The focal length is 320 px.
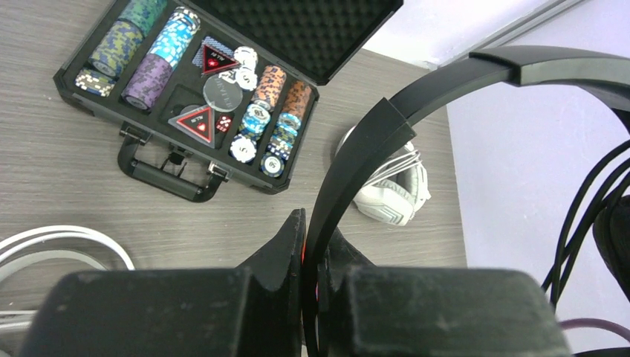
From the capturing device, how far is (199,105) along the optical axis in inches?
18.75

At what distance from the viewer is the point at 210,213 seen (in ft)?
1.630

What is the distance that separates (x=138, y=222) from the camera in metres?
0.446

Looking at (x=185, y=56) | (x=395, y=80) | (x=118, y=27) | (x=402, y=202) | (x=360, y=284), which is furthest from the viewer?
(x=395, y=80)

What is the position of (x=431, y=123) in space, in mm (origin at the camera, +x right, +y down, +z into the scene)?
(294, -143, 810)

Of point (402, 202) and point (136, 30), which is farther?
point (402, 202)

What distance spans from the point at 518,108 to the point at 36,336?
0.867 metres

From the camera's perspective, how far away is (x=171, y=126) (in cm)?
45.1

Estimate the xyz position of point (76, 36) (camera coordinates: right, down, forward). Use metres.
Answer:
(-0.338, -0.203, 0.450)

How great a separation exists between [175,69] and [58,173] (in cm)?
20.6

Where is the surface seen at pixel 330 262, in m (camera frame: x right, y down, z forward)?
(0.004, 0.022, 0.086)

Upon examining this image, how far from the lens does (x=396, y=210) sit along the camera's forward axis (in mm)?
574

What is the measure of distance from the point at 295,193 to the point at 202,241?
177 millimetres

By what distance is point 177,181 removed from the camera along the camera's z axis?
1.506 ft

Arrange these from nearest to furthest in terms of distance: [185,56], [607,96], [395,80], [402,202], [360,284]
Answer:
1. [360,284]
2. [607,96]
3. [185,56]
4. [402,202]
5. [395,80]

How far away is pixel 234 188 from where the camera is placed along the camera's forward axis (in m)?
0.523

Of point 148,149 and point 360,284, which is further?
point 148,149

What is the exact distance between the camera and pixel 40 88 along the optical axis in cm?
41.8

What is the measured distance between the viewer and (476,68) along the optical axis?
0.254 ft

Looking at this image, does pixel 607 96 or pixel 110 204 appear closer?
pixel 607 96

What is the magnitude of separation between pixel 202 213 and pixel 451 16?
651 mm

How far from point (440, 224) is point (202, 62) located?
61.2 centimetres

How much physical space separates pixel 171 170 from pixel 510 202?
2.320 feet
